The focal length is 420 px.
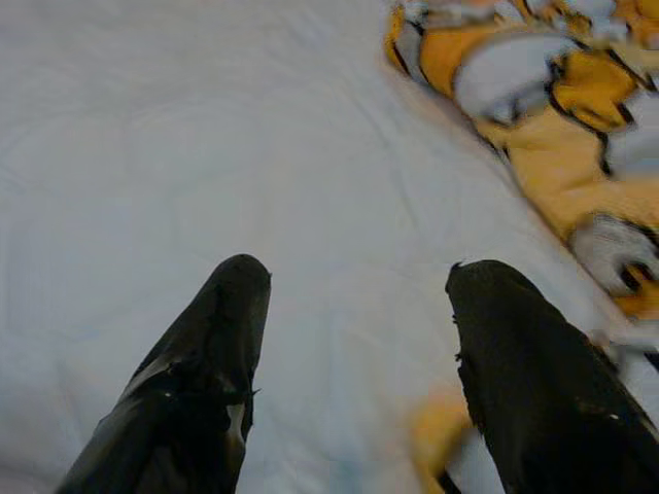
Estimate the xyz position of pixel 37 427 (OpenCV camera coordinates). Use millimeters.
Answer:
(-159, 100, 225)

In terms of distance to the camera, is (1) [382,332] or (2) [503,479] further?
(1) [382,332]

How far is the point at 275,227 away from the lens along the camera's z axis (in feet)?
0.920

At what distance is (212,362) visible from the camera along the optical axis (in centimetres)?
6.5

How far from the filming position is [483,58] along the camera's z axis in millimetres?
344

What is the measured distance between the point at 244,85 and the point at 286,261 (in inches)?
8.18

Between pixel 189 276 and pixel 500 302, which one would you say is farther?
pixel 189 276

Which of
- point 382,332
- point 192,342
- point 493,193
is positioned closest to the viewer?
point 192,342

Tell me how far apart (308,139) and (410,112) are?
0.098 metres

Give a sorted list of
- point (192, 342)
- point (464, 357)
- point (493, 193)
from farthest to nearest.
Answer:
point (493, 193)
point (464, 357)
point (192, 342)

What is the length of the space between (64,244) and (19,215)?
4.4 cm

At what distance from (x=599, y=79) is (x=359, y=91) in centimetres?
19.4

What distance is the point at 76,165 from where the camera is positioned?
0.311 metres

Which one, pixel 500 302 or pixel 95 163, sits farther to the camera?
pixel 95 163

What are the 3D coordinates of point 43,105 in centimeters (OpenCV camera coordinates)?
(-24.6, -11.9, 35.4)

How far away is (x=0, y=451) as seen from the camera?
0.745 feet

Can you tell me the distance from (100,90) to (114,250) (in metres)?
0.193

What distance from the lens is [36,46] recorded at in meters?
0.416

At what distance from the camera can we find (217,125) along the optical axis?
0.348 metres

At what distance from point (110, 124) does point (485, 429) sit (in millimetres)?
364

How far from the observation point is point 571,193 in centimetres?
28.3

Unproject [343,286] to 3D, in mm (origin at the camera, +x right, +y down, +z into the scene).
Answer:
(8, 27, 254)

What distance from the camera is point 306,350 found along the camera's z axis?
0.231 m
